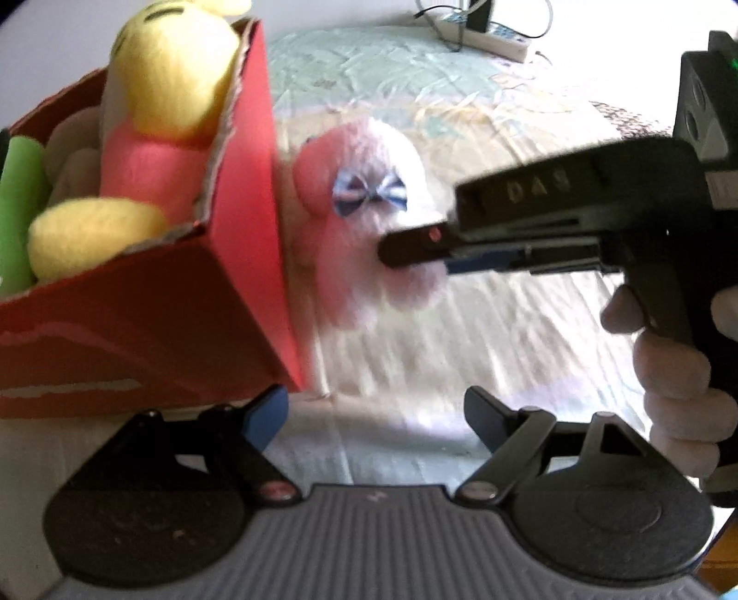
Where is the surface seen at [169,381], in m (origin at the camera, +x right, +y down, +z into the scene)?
(-0.091, 0.031, 0.126)

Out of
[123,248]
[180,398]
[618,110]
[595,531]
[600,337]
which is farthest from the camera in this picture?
[618,110]

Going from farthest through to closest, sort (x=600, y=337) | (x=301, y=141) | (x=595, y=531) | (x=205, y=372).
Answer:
(x=301, y=141)
(x=600, y=337)
(x=205, y=372)
(x=595, y=531)

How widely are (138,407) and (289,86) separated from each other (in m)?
0.355

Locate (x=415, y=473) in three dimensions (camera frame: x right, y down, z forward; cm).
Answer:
(1.8, 8.3, 16.1)

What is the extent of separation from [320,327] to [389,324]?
0.039 m

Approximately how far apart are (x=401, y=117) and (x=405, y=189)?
0.590ft

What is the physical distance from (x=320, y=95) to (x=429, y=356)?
0.296 m

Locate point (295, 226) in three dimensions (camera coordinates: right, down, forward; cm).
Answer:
(-5.7, -5.6, 22.1)

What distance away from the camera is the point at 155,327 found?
86 mm

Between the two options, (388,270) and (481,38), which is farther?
(481,38)

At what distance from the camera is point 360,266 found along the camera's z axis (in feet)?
0.527

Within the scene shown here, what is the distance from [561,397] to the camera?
7.12 inches

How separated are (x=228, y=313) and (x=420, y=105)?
316mm

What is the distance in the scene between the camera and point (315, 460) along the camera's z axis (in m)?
0.161

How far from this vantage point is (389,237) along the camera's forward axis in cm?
15.0

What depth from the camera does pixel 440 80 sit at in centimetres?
34.3

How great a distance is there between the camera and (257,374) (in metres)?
0.139

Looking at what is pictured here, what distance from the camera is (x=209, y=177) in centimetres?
7.0

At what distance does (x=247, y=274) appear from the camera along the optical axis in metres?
0.098

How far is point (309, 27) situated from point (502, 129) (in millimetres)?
392

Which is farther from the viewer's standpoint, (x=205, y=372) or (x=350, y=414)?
(x=350, y=414)
